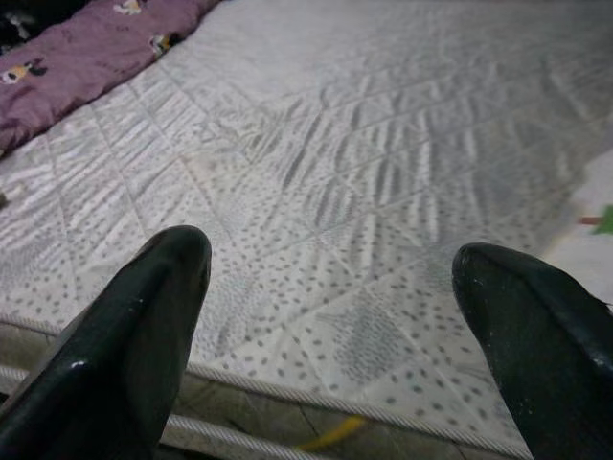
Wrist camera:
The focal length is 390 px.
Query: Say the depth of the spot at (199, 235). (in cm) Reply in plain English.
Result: About 9.5 cm.
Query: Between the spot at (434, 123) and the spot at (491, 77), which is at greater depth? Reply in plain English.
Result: The spot at (491, 77) is the farther one.
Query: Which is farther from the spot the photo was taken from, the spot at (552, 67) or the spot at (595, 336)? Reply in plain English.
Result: The spot at (552, 67) is the more distant one.
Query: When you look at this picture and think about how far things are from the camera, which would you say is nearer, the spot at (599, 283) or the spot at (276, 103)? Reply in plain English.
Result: The spot at (599, 283) sits closer.
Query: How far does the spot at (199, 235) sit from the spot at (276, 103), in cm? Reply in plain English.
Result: Estimated: 73.6 cm.
